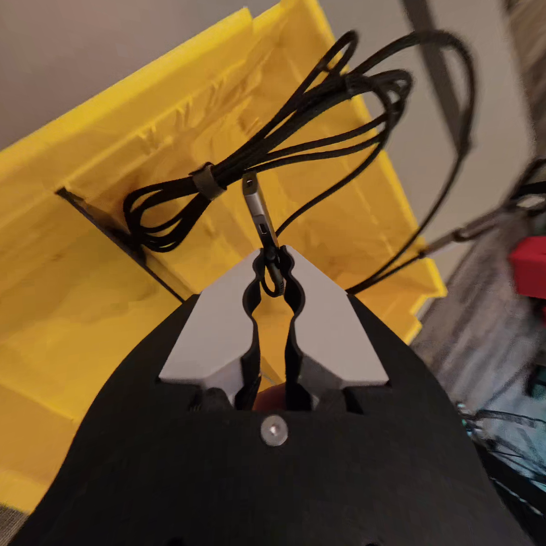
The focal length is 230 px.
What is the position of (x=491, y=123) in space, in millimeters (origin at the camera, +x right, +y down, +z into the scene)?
(334, -228, 350)

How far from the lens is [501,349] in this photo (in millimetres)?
2025

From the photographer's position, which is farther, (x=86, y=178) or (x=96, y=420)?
(x=86, y=178)

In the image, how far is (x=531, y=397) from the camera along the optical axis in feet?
8.212

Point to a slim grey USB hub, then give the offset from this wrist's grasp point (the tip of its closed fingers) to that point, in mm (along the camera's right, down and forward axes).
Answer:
(260, 211), offset (-7, -16, -40)

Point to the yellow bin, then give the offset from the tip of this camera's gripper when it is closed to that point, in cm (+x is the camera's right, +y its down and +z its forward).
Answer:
(103, 177), offset (-8.6, -3.4, -3.7)

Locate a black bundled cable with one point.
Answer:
(283,142)

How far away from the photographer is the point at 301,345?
0.074 meters

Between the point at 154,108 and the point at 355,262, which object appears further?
the point at 355,262

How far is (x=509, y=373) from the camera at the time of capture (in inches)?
85.47

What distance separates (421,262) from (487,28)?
40.6 centimetres

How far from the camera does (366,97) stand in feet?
0.819

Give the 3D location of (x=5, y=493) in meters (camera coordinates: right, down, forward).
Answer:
(-0.147, 0.121, 0.126)

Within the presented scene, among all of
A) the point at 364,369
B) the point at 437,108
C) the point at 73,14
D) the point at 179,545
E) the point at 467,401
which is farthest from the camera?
the point at 467,401

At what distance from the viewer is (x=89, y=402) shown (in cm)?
17.8

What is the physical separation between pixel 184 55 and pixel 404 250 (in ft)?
0.536

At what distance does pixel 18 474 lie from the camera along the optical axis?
13.0 cm

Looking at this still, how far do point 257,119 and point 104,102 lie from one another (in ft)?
0.414

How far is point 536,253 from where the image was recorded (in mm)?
1727

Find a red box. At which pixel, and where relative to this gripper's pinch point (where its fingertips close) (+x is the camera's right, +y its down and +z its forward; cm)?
(529, 266), offset (197.2, -3.9, 161.1)

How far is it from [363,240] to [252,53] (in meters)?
0.149
